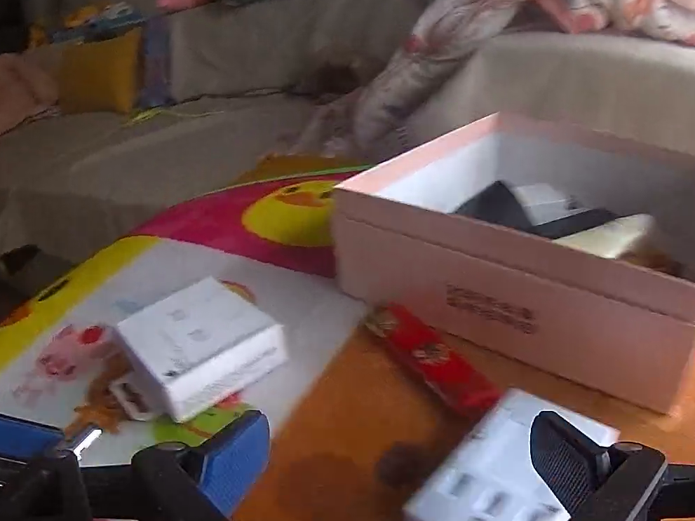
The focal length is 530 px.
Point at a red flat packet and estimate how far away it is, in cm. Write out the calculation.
Location: (433, 366)
Edge pixels: (414, 378), (446, 343)
Size in the image = sqrt((446 - 414)^2 + (378 - 343)^2) = 47 px
Physical size ≈ 2.3 cm
Distance from the camera = focal length * physical size / size in the image = 530 * 2.3 / 47 = 25.9 cm
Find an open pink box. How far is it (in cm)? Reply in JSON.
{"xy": [531, 306], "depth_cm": 23.2}
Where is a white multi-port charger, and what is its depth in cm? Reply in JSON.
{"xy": [496, 496], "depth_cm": 16.8}
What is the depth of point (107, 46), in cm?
129.8
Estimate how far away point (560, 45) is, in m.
0.422
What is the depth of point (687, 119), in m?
0.389
